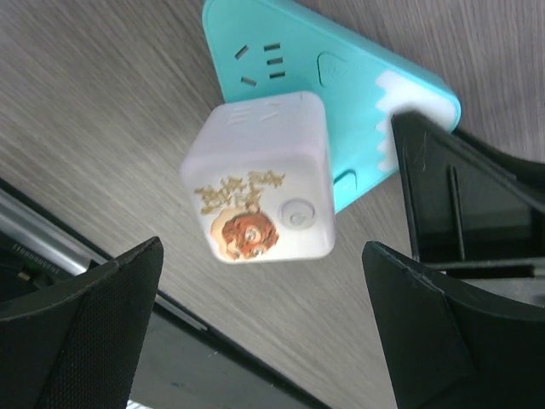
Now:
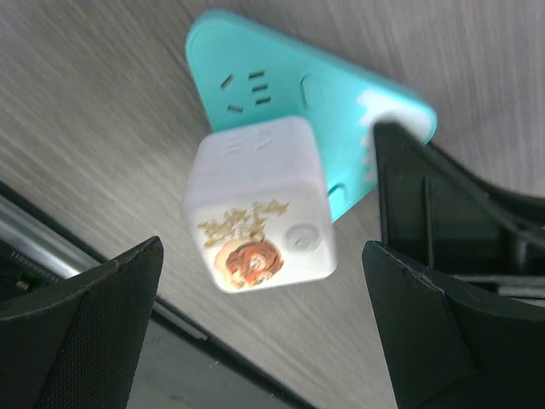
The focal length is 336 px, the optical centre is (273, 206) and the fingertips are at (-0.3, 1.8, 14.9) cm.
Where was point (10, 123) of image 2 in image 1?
[6, 122]
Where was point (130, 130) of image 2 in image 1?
[122, 129]
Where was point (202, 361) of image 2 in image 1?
[201, 351]
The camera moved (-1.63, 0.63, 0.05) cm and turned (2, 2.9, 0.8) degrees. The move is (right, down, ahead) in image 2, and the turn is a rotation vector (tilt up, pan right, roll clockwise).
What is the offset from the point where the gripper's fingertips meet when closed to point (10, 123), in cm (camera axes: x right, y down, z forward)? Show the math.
In image 1: (6, 122)
Lens distortion: small
Without the rotation = (6, 122) rotated by (-2, -2.9, -0.8) degrees = (-22, 135)
Disparity in x = -22 - 10 = -32 px
Pixels from centre = -22 - 273 = -295 px
Depth = (focal length * move right - pixels from centre * move ahead) / disparity = (336 * (-1.63) - (-295) * 0.05) / (-32) = (-547.68 - (-14.75)) / (-32) = -532.93 / (-32) = 16.7 cm
Right of the camera: about -13.3 cm
Down from the camera: about -4.2 cm
From the fingertips = (right, down, depth) - fingertips = (-13.3, -4.2, 16.7) - (-0.3, 1.8, 14.9) = (-13.0, -6.0, 1.8) cm
If I closed now, would that point be between the fingertips? no
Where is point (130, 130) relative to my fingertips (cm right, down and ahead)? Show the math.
In image 1: (122, 129)
Lens distortion: small
Without the rotation = (122, 129) rotated by (-2, -2.9, -0.8) degrees = (101, 142)
Disparity in x = 101 - 130 = -29 px
Pixels from centre = 101 - 273 = -172 px
Depth = (focal length * move right - pixels from centre * move ahead) / disparity = (336 * (-1.63) - (-172) * 0.05) / (-29) = (-547.68 - (-8.6)) / (-29) = -539.08 / (-29) = 18.6 cm
Right of the camera = (x - centre x) * depth / focal length = (130 - 273) * 18.6 / 336 = -7.9 cm
Down from the camera = (y - centre y) * depth / focal length = (130 - 206) * 18.6 / 336 = -4.2 cm
From the fingertips = (right, down, depth) - fingertips = (-7.9, -4.2, 18.6) - (-0.3, 1.8, 14.9) = (-7.6, -6.0, 3.7) cm
If I closed now, would that point be between the fingertips? no
